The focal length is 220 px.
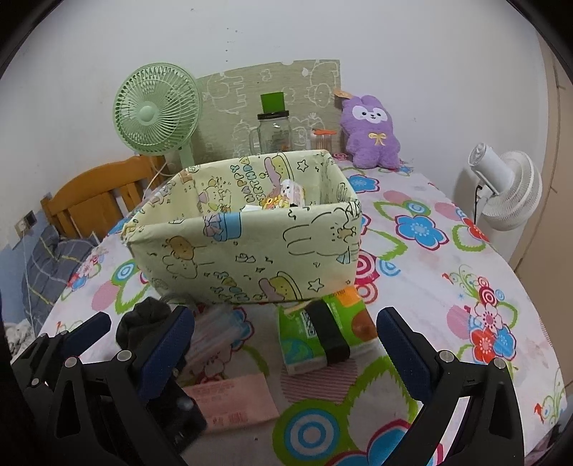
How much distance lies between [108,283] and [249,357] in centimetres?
24.8

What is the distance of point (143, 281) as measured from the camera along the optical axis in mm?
243

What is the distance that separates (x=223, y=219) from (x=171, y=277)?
0.080m

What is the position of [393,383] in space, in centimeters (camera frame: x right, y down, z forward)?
(8.0, 10.2, 12.5)

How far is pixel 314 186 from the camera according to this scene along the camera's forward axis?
0.904 ft

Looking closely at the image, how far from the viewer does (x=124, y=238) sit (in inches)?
5.74

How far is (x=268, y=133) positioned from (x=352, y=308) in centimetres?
40.9

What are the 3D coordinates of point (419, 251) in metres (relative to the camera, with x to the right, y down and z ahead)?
(0.162, 0.007, 0.231)

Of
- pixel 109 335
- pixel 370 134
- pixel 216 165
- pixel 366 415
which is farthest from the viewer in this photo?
pixel 370 134

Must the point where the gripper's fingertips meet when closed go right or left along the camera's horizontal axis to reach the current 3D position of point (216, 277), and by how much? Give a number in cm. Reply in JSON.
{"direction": "left", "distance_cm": 5.8}

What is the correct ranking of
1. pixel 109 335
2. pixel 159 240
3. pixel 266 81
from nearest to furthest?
1. pixel 159 240
2. pixel 109 335
3. pixel 266 81

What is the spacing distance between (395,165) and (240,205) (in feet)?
1.247

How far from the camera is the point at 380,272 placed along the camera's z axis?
21.5 centimetres

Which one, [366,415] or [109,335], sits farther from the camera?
[109,335]

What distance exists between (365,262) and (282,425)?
0.586 ft

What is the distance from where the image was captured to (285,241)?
152 mm

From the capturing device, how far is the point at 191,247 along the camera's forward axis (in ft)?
0.508

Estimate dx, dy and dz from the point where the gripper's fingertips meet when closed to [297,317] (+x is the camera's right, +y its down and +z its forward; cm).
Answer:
(0.8, 1.6, 2.8)

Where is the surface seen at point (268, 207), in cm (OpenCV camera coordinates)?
(-1.7, -3.9, 22.2)

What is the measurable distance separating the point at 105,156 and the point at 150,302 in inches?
31.13

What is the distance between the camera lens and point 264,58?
1.399ft

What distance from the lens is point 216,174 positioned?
26.7cm

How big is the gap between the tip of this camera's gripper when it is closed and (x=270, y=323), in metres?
0.065

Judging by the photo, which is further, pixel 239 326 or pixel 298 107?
pixel 298 107

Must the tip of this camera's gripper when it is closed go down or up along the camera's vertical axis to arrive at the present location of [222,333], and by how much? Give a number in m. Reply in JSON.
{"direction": "down", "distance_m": 0.031}

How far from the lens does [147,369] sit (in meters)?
0.060
